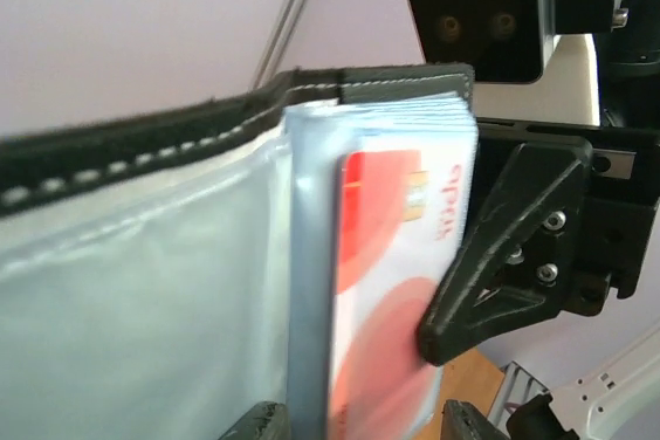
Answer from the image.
move needed by the fingertips to reach the grey-blue pocket seen at column 131, row 337, gripper frame
=> Left by 3 cm; up by 3 cm; back by 2 cm.
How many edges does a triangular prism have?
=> Nine edges
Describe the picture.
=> A black robot gripper is next to an open card holder with clear plastic sleeves, one of which holds a red and white chip card.
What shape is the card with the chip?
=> Rectangular with rounded corners
Along the hand's own axes, what displacement gets it to the spot seen at column 383, row 337?
=> Right by 0 cm; up by 1 cm; forward by 2 cm.
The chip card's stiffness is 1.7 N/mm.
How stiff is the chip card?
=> 1.7 N/mm
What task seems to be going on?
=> A robot seems to be handling a card in a card holder.
